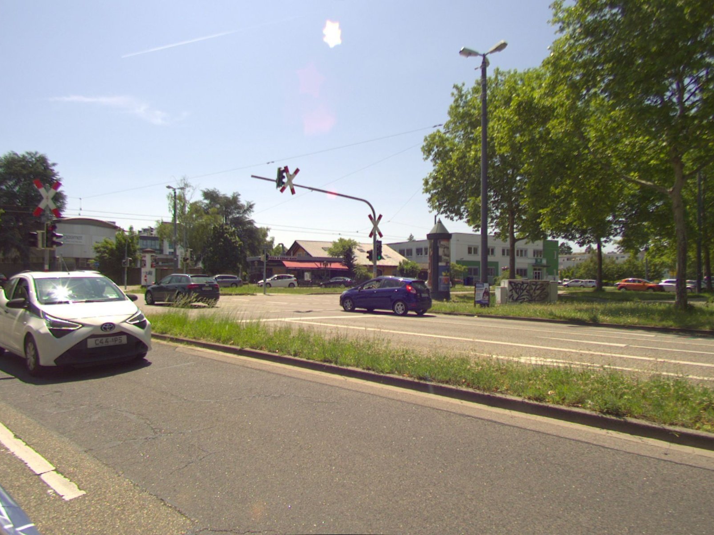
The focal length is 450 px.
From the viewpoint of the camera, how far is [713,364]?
717 centimetres

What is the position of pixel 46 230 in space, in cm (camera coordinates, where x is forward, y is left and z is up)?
(6276, 4472, 522)

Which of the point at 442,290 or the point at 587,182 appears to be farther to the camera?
the point at 587,182

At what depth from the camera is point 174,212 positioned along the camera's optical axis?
47538mm

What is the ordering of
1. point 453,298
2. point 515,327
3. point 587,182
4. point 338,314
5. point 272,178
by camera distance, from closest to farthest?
point 515,327, point 338,314, point 453,298, point 272,178, point 587,182

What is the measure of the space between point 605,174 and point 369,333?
15.2 meters

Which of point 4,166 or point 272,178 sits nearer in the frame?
point 272,178

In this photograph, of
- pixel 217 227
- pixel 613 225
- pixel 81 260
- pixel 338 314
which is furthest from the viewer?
pixel 81 260

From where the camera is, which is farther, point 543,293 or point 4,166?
point 4,166

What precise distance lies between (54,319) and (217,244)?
2041 inches

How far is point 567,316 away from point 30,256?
75870 millimetres

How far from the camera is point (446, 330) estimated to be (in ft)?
36.5

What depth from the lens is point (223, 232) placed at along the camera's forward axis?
187 feet

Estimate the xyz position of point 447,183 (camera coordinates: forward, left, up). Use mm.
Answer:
(32654, -6613, 5935)

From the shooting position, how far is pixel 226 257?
55.4m

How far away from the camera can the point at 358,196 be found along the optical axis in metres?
23.0

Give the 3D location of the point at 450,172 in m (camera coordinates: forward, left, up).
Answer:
(33.45, -7.02, 6.89)

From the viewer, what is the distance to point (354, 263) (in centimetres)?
6717

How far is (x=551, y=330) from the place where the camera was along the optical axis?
38.0 ft

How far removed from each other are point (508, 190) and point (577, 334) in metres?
23.8

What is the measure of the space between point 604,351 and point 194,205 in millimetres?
55311

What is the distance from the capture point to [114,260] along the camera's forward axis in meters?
56.6

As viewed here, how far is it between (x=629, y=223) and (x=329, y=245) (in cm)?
4154
